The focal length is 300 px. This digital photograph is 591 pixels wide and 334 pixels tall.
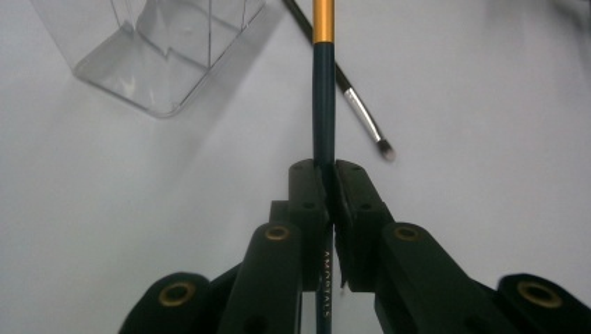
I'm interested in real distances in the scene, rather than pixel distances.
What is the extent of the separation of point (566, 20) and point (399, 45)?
25.1cm

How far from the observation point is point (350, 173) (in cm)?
8.6

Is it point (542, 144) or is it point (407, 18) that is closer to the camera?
point (542, 144)

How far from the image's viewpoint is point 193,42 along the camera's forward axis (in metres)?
0.143

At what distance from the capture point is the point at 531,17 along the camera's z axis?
0.321m

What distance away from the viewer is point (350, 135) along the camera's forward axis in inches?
7.34

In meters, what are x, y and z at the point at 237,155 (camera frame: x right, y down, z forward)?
(-0.031, -0.006, 0.161)

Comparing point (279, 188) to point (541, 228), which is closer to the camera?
point (279, 188)

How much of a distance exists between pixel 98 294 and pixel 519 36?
0.390 metres

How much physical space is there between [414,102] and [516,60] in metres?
0.141

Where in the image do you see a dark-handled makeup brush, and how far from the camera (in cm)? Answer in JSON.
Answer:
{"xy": [322, 105], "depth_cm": 9.4}

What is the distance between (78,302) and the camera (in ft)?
0.377

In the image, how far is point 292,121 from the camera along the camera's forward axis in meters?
0.180

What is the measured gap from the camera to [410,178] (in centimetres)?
18.3

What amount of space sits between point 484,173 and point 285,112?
0.139m

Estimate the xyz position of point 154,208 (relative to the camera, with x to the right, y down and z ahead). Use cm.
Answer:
(-6.5, 1.9, 13.8)

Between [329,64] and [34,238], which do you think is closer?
[329,64]

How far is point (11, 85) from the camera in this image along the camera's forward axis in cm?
14.6
